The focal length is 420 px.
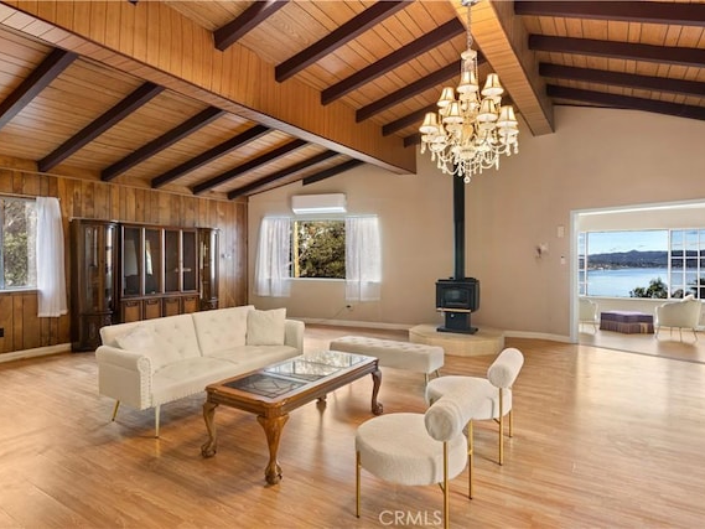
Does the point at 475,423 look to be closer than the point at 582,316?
Yes

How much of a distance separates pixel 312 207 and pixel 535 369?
16.7 ft

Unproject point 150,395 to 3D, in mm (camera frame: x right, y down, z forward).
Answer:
(-1514, 983, 3082)

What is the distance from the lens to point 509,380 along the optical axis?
8.49 ft

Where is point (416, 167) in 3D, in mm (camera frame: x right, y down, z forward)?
(1171, -1763, 7610)

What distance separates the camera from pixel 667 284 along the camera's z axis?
322 inches

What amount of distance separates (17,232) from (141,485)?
4.94 metres

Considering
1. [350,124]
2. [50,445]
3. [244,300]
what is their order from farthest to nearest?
[244,300] > [350,124] > [50,445]

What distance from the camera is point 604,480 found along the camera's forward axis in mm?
2549

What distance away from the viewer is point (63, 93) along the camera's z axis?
4.27 metres

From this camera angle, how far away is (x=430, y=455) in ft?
6.63

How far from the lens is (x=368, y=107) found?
5.71 m

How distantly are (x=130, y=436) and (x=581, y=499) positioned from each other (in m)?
3.07

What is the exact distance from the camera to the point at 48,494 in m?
2.36

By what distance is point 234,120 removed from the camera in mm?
5555

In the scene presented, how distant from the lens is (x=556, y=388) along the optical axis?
4291mm

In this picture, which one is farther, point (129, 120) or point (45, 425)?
point (129, 120)

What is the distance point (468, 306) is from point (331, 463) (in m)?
4.10

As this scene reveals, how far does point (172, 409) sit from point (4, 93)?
3565 millimetres

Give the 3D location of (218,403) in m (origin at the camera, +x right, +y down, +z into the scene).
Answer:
(-0.91, 0.94, 2.79)

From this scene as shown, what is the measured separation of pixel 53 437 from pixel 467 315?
17.2 ft

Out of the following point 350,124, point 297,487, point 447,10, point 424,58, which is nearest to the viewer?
point 297,487

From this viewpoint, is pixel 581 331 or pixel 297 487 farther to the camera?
pixel 581 331
